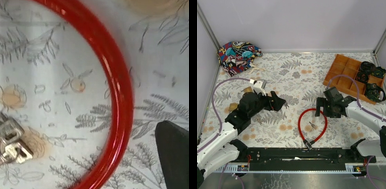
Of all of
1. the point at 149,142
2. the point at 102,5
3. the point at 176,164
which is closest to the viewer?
the point at 176,164

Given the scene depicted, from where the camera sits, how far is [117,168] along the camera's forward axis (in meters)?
0.210

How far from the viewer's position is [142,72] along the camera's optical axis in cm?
17.3

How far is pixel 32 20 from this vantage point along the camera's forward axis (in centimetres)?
16.9

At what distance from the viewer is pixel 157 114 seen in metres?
0.184

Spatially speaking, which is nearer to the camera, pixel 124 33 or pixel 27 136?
pixel 124 33

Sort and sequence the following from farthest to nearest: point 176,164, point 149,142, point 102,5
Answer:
1. point 149,142
2. point 102,5
3. point 176,164

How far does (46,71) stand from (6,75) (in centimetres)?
2.8

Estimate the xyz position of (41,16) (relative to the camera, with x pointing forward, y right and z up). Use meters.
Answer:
(0.167, -0.030, 0.044)

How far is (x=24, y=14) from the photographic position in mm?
168

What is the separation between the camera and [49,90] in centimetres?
19.0

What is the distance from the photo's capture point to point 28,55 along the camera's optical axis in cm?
18.0

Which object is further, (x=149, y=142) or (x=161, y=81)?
(x=149, y=142)

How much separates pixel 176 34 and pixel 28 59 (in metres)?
0.087

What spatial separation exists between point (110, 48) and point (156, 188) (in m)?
0.108

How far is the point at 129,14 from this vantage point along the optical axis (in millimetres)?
158

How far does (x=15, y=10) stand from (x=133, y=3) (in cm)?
6.6

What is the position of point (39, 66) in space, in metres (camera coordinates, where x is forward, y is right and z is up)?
(0.183, -0.034, 0.017)

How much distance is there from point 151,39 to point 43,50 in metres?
0.063

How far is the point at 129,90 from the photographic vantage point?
175mm

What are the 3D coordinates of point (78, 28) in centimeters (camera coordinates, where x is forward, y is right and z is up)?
(16.1, -0.9, 3.6)

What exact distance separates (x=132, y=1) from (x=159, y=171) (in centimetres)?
11.4
